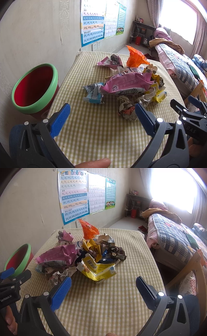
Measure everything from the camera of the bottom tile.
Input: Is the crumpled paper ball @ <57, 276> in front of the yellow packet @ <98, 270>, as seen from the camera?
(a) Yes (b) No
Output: a
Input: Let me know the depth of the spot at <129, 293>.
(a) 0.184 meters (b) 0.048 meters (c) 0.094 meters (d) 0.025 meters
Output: a
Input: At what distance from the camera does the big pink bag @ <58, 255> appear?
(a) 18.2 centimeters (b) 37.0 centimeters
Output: a
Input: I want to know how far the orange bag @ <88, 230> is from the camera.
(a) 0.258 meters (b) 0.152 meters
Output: a
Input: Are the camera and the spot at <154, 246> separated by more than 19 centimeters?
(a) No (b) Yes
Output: b
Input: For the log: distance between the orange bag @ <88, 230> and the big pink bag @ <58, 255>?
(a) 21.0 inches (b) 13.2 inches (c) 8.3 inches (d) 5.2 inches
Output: d
